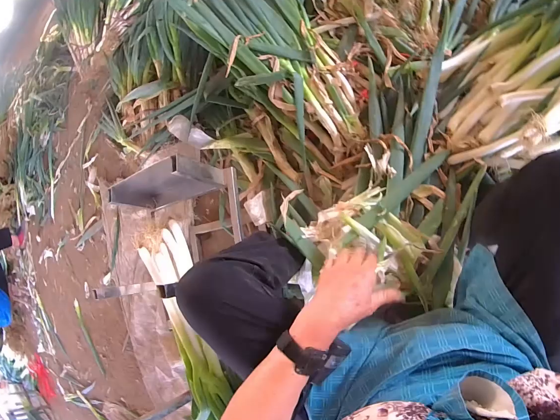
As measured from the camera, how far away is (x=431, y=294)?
1.731 ft

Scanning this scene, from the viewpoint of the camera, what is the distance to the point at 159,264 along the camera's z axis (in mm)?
731

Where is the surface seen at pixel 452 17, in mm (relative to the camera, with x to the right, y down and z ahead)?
(483, -584, 668)

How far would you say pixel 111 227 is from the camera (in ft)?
4.017

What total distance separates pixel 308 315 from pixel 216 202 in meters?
0.714

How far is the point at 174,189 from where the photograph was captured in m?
0.830

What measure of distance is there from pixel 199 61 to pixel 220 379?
100.6cm

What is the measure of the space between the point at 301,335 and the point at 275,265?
0.238 m

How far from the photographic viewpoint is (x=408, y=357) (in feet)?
1.012

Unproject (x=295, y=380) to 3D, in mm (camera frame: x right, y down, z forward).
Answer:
(8, 204, 325)

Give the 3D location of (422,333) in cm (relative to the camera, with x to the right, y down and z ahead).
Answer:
(18.2, 16.9, 35.0)

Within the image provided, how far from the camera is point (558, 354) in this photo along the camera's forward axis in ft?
0.809

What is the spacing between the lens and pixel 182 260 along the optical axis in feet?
2.531

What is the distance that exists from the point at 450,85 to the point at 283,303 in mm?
653

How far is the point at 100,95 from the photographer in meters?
1.439

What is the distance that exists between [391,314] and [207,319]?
38.0 centimetres

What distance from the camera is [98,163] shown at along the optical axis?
1.316 meters
